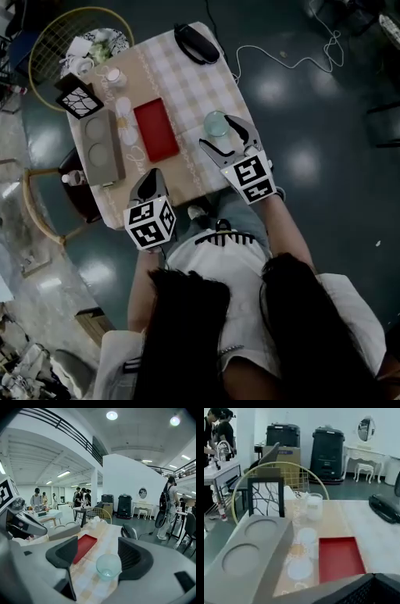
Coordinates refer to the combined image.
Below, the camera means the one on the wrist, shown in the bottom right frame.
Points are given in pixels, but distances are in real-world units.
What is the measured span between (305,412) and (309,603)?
3105 millimetres

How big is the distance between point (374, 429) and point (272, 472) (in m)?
3.17

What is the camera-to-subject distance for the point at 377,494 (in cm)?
50.0

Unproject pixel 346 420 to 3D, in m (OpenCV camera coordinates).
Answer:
(0.784, -1.863, 2.547)

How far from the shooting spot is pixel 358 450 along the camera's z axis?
261.5cm

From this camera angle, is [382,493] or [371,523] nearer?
[371,523]

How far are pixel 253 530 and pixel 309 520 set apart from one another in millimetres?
191

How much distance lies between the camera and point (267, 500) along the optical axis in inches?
17.44

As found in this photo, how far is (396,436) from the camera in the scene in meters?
2.53

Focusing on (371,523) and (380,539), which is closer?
(380,539)

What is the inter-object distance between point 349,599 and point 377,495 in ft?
1.72

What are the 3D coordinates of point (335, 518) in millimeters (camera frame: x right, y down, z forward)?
(112, 45, 465)

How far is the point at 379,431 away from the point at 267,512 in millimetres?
3306

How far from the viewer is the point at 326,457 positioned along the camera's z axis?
7.834 ft

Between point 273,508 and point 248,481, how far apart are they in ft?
0.36

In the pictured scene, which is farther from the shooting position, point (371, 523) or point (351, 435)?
point (351, 435)

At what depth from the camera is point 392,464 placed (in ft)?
8.52

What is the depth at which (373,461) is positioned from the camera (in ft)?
8.76

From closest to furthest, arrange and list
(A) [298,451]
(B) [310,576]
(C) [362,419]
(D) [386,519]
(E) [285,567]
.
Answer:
(B) [310,576]
(E) [285,567]
(D) [386,519]
(A) [298,451]
(C) [362,419]

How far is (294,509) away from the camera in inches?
21.31

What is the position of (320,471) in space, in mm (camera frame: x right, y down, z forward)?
(307, -633, 2518)

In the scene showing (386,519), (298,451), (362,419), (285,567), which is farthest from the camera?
(362,419)

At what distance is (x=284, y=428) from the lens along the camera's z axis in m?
2.21
